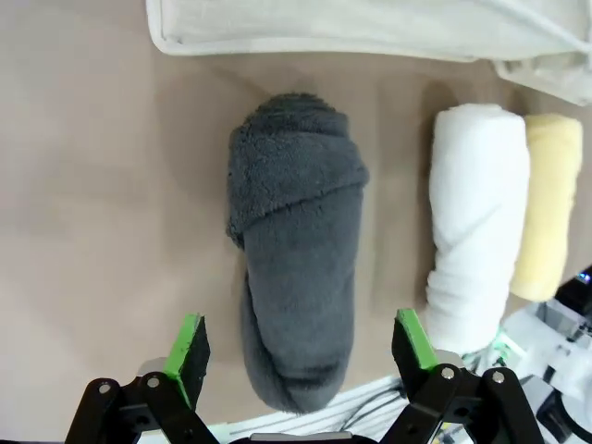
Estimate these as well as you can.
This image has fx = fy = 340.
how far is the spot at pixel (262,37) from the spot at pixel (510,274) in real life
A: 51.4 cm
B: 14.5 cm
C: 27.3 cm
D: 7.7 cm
C
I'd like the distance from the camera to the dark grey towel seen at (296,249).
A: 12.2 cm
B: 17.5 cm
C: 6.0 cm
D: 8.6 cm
B
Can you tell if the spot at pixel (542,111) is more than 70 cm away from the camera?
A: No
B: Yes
A
